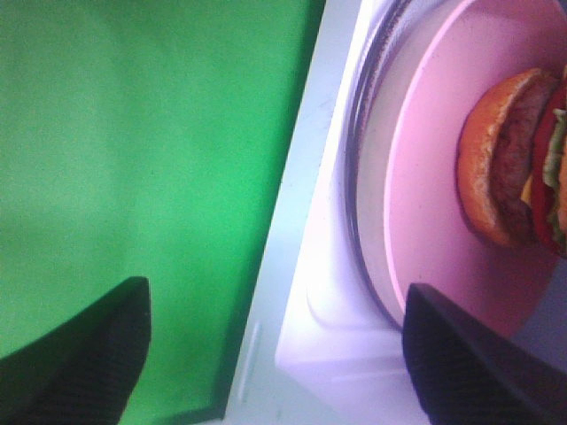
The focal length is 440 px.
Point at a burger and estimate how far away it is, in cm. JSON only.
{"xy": [510, 158], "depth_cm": 22.5}
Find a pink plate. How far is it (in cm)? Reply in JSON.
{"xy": [471, 43], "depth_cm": 23.9}
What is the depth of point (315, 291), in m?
0.21
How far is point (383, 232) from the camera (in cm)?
18.0
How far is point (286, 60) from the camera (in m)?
0.23
